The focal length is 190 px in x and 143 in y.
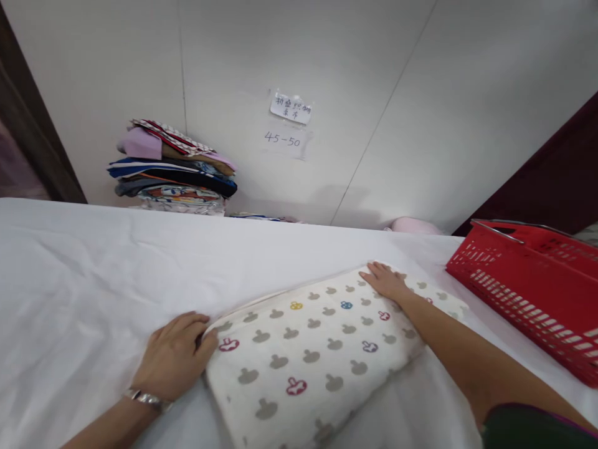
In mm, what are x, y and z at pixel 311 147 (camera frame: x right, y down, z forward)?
(70, -599, 1136)

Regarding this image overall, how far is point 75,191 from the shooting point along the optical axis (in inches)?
48.33

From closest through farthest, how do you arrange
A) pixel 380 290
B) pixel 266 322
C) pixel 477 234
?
pixel 266 322, pixel 380 290, pixel 477 234

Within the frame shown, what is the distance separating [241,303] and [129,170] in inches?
31.44

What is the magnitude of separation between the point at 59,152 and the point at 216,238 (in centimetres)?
136.8

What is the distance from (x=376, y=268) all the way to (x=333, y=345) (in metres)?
0.304

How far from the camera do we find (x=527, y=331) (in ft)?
1.559

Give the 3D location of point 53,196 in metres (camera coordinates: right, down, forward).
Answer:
(-1.505, -0.228, 1.150)

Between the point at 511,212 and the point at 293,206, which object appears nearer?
the point at 293,206

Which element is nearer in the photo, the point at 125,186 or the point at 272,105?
the point at 125,186

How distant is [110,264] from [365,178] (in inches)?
56.14

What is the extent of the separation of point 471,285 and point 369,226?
1.083 m

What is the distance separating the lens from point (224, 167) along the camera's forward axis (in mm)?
836

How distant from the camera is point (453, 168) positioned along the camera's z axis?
1.599m

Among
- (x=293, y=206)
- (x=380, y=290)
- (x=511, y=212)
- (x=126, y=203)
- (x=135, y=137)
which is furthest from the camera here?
(x=511, y=212)

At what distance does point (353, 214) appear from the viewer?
149.5 cm

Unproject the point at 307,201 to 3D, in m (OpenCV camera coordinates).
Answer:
(0.058, -0.215, 1.379)

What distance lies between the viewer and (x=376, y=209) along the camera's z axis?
168.2 cm

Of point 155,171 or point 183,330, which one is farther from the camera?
point 155,171

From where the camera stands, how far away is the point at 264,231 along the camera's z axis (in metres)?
0.655

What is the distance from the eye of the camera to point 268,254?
55.2cm

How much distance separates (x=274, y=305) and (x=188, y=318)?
0.150m

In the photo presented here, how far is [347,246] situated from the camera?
0.676 m
